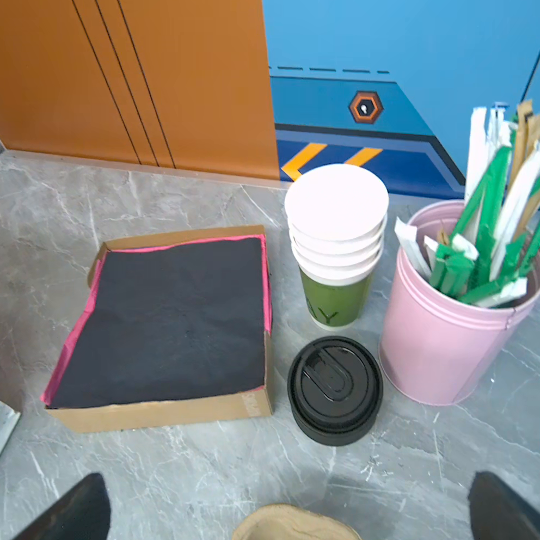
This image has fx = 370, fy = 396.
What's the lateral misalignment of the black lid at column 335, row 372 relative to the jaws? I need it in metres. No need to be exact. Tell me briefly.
Probably 0.04 meters right.
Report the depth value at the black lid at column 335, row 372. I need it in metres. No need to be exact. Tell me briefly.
0.34 meters or so.
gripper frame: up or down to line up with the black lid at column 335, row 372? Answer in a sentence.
It's down.
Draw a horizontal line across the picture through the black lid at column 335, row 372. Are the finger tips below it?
Yes.
